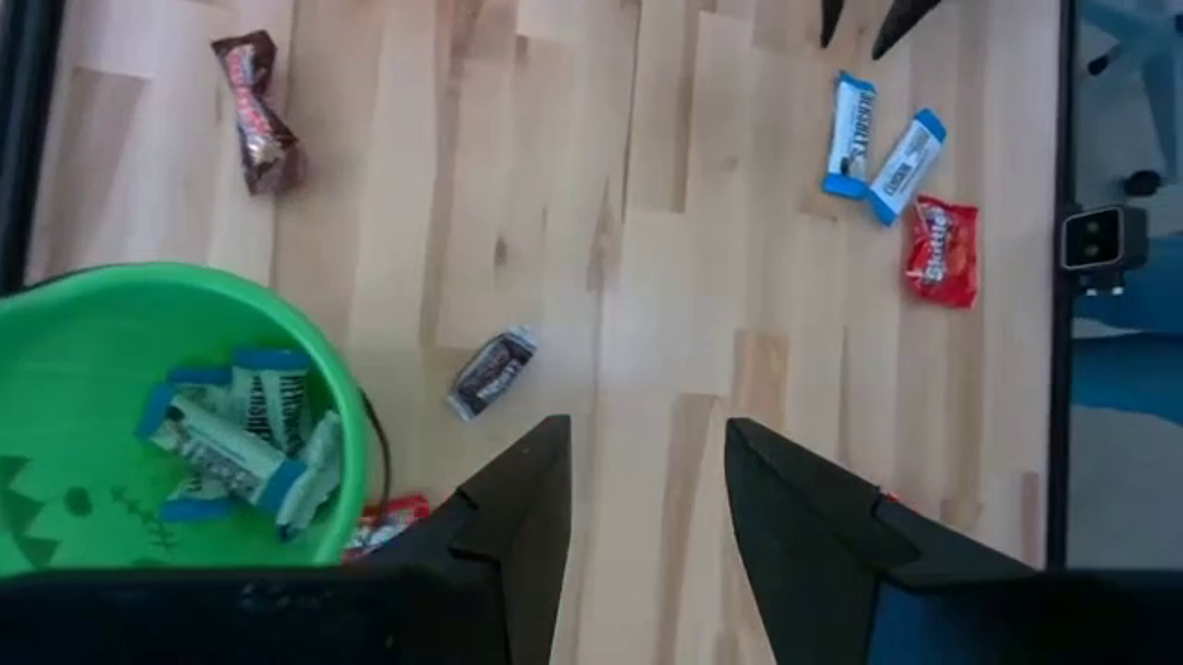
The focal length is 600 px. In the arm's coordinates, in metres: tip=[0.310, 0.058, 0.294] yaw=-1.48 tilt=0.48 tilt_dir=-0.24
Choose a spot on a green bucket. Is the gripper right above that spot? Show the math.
Green bucket: at (121, 322)
Where the gripper would land: (542, 410)
Error right in the picture ~ -0.201 m
Error up in the picture ~ 0.043 m
Picture right, in the arm's axes = (cos(yaw), sin(yaw)) = (cos(-1.48), sin(-1.48)) = (0.091, -0.996)
Picture up, in the arm's axes = (-sin(yaw), cos(yaw)) = (0.996, 0.091)
Move = error right * picture right + error up * picture up = -0.201 * (0.091, -0.996) + 0.043 * (0.996, 0.091) = (0.025, 0.204) m
Goal = tip + move = (0.310, 0.058) + (0.025, 0.204) = (0.335, 0.262) m
Distance to move = sqrt(0.025**2 + 0.204**2) = 0.206 m
Lined up (within 0.02 m)? 0.206 >= 0.02, so no
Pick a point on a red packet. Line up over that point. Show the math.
Red packet: at (943, 257)
Where the gripper would land: (542, 410)
Error right in the picture ~ 0.302 m
Error up in the picture ~ 0.112 m
Picture right, in the arm's axes = (cos(yaw), sin(yaw)) = (cos(-1.48), sin(-1.48)) = (0.091, -0.996)
Picture up, in the arm's axes = (-sin(yaw), cos(yaw)) = (0.996, 0.091)
Move = error right * picture right + error up * picture up = 0.302 * (0.091, -0.996) + 0.112 * (0.996, 0.091) = (0.139, -0.291) m
Goal = tip + move = (0.310, 0.058) + (0.139, -0.291) = (0.449, -0.233) m
Distance to move = sqrt(0.139**2 + (-0.291)**2) = 0.322 m
Lined up already (within 0.02 m)? 0.322 >= 0.02, so no
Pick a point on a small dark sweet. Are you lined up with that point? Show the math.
Small dark sweet: at (272, 150)
Where the gripper would land: (542, 410)
Error right in the picture ~ -0.165 m
Error up in the picture ~ 0.158 m
Picture right, in the arm's axes = (cos(yaw), sin(yaw)) = (cos(-1.48), sin(-1.48)) = (0.091, -0.996)
Picture up, in the arm's axes = (-sin(yaw), cos(yaw)) = (0.996, 0.091)
Move = error right * picture right + error up * picture up = -0.165 * (0.091, -0.996) + 0.158 * (0.996, 0.091) = (0.142, 0.179) m
Goal = tip + move = (0.310, 0.058) + (0.142, 0.179) = (0.452, 0.237) m
Distance to move = sqrt(0.142**2 + 0.179**2) = 0.228 m
Lined up (within 0.02 m)? 0.228 >= 0.02, so no
